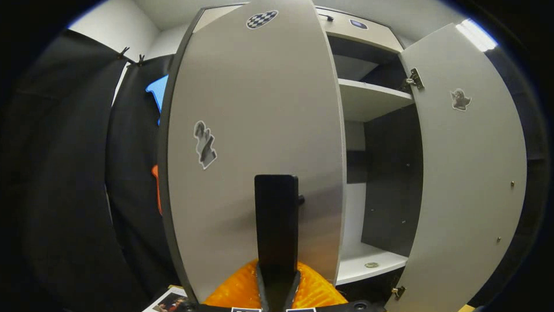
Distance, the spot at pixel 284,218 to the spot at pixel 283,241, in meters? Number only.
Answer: 0.018
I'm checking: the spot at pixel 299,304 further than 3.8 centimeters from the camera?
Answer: Yes.
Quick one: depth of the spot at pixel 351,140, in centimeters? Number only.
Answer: 56.2
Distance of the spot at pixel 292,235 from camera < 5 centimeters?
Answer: No.
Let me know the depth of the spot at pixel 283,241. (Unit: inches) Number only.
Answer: 4.1
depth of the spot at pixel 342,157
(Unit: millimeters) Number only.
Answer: 163
